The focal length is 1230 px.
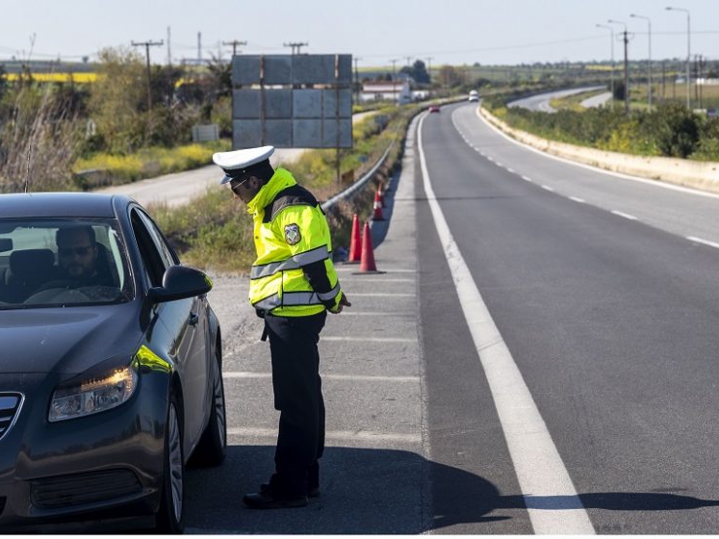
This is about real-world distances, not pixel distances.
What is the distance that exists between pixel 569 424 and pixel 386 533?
2.43 m

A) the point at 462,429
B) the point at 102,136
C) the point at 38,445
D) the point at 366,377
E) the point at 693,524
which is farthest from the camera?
the point at 102,136

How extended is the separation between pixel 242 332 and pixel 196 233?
10.2 metres

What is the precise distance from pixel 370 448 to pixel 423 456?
1.24 feet

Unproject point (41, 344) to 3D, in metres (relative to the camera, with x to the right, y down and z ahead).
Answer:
(-1.26, 0.30, 4.89)

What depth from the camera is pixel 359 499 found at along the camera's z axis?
5.88 m

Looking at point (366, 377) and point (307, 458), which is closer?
point (307, 458)

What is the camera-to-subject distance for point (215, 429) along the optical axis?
6450 mm

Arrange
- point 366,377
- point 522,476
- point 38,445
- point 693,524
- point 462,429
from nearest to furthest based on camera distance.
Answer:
point 38,445
point 693,524
point 522,476
point 462,429
point 366,377

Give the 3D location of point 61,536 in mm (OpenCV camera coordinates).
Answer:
(-1117, 1000, 4608)

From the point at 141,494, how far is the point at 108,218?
1867 mm

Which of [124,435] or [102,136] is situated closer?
[124,435]

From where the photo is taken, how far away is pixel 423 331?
11.5 metres

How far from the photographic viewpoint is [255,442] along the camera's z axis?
23.5 ft

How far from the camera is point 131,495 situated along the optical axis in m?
4.69

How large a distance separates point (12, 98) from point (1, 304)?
6071cm

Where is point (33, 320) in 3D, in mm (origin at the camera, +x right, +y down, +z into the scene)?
(-1394, 220, 5262)

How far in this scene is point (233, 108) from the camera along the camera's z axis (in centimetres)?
3818

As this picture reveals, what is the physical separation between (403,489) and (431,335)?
17.4ft

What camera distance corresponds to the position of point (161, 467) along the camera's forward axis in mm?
4817

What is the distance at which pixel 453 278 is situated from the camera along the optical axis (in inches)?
633

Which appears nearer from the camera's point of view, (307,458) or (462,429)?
(307,458)

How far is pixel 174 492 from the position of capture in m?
5.16
